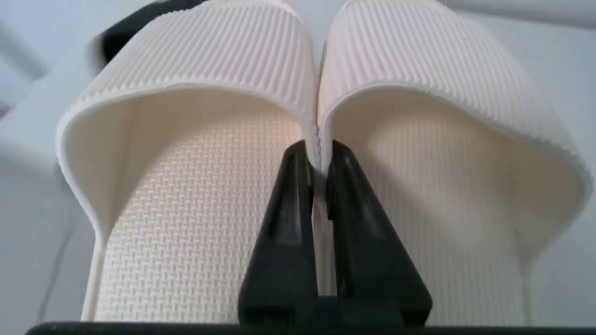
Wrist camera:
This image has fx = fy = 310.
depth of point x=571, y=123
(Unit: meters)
0.240 m

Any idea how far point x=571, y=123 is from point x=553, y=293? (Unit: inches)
5.4 in

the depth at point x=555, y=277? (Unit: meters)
0.198 m

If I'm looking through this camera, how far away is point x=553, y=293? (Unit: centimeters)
19.5 cm

